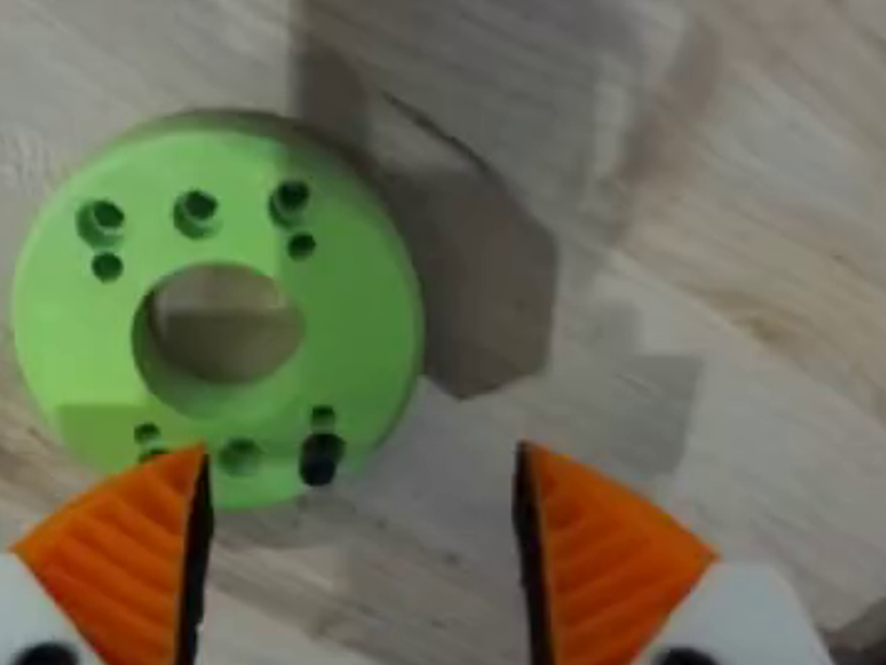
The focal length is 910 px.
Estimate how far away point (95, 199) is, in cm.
17.8
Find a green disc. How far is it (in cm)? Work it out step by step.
Pixel: (214, 194)
Edges: (25, 248), (418, 365)
Apparent size = √((418 - 25)² + (365 - 248)²) = 410 px
Actual size ≈ 8.5 cm
Depth = focal length × actual size / apparent size = 910 × 8.5 / 410 = 18.9 cm
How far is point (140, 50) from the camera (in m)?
0.183
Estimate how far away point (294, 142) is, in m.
0.179
